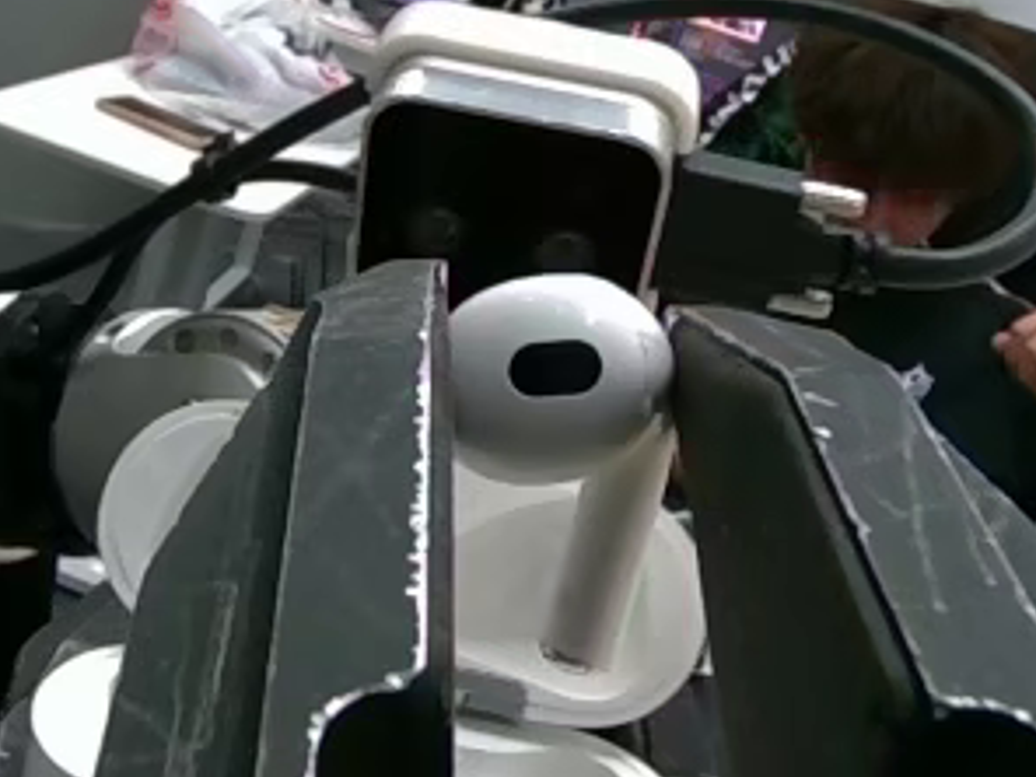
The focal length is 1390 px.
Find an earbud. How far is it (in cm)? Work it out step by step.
Pixel: (561, 365)
Edges: (556, 274), (566, 477)
Apparent span = √((566 - 556)² + (477 - 274)²) = 203 px
Real span ≈ 1.5 cm
Depth = focal length · real span / apparent span = 1390 · 1.5 / 203 = 10.3 cm
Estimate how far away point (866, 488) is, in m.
0.071
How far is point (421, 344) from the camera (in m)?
0.082
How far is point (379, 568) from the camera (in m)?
0.064
